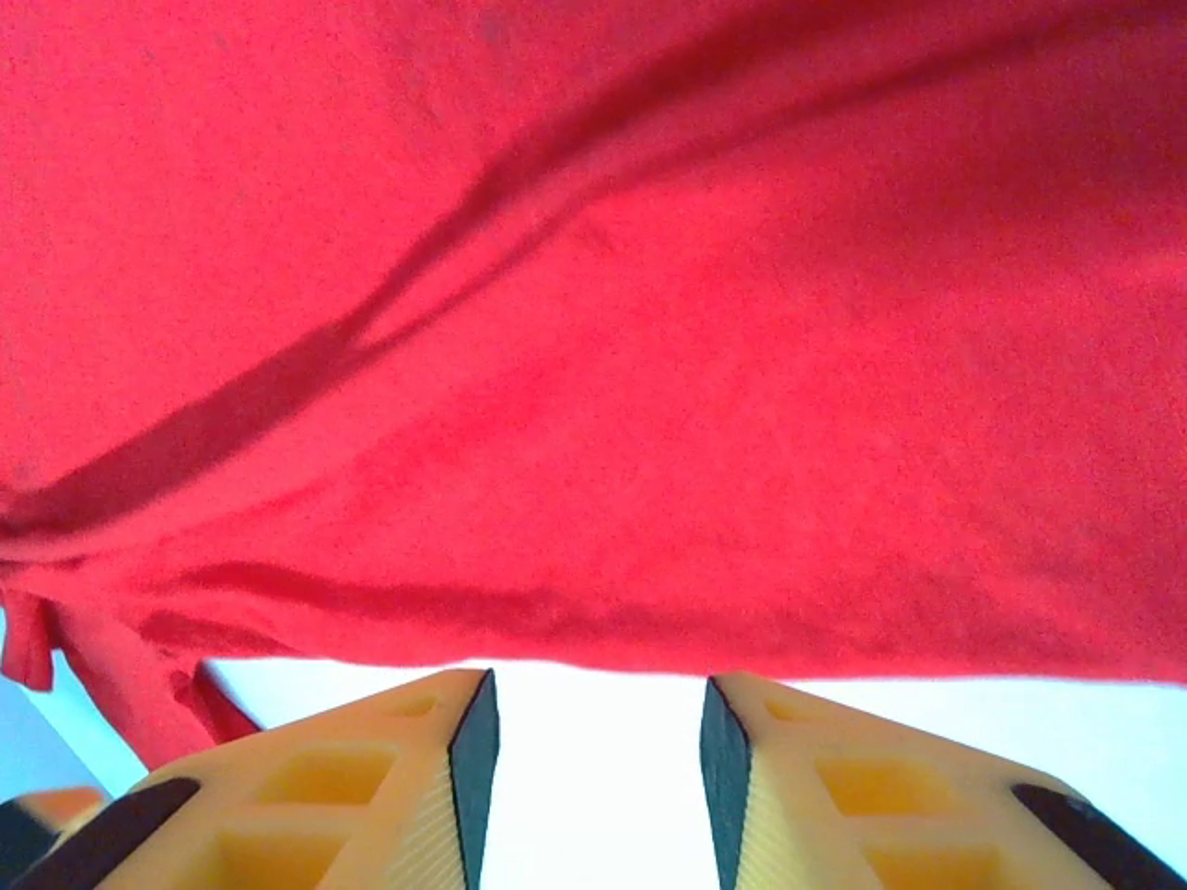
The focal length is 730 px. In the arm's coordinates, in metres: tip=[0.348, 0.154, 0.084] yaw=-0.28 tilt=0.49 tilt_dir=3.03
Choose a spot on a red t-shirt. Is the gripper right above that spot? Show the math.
Red t-shirt: at (594, 334)
Spot straight below the gripper: (765, 446)
Offset right in the picture ≈ -0.039 m
Offset up in the picture ≈ 0.017 m
Picture right, in the arm's axes = (cos(yaw), sin(yaw)) = (cos(-0.28), sin(-0.28)) = (0.961, -0.276)
Picture up, in the arm's axes = (-sin(yaw), cos(yaw)) = (0.276, 0.961)
Move = offset right × picture right + offset up × picture up = -0.039 × (0.961, -0.276) + 0.017 × (0.276, 0.961) = (-0.033, 0.027) m
Goal = tip + move = (0.348, 0.154) + (-0.033, 0.027) = (0.315, 0.181) m
Length of the move = √((-0.033)² + 0.027²) = 0.043 m
Lined up (within 0.02 m)? 0.043 ≥ 0.02, so no
